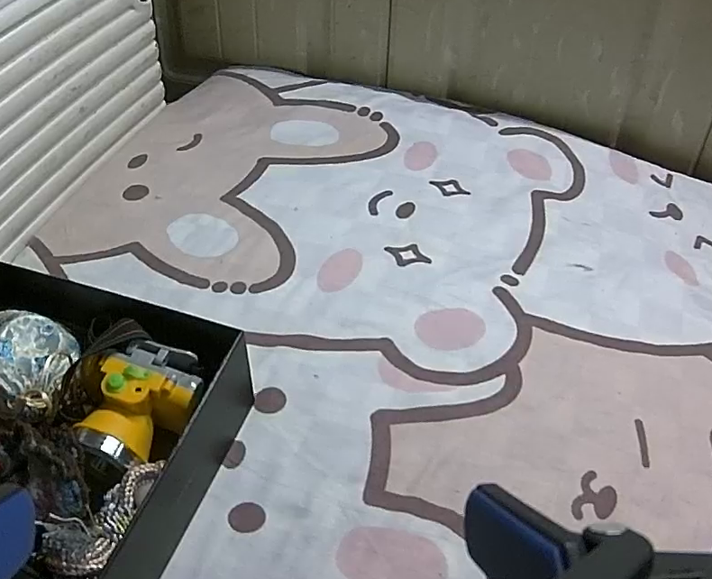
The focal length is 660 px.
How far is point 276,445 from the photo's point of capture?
0.397 meters

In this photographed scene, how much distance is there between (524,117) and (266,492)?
0.490 meters

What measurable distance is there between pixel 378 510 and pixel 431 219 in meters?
0.264

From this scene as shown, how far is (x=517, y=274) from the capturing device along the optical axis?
0.513 meters

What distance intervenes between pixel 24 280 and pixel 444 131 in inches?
16.42

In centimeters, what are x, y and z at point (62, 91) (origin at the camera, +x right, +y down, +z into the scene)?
(-25.3, -17.9, 53.4)

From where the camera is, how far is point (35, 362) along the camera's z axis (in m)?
0.365

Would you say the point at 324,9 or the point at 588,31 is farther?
the point at 324,9

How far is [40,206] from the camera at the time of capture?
1.813ft

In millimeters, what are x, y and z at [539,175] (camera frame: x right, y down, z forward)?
(173, -106, 607)

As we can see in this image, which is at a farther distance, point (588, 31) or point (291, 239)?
point (588, 31)

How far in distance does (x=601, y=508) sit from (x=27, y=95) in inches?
20.77

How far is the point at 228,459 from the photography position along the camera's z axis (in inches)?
15.28

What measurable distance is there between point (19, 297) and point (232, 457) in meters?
0.191

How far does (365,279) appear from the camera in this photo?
0.501 m

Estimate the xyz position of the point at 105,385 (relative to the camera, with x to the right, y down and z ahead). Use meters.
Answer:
(-0.139, 0.054, 0.355)

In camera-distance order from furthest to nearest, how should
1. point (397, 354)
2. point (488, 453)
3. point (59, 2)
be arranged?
point (59, 2) → point (397, 354) → point (488, 453)

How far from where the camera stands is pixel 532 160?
2.039 ft

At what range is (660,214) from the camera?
1.928ft

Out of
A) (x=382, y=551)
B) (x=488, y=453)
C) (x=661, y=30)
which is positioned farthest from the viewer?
(x=661, y=30)

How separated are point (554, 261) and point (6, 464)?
424 millimetres

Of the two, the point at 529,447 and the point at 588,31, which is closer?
the point at 529,447

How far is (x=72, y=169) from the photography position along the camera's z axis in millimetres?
581
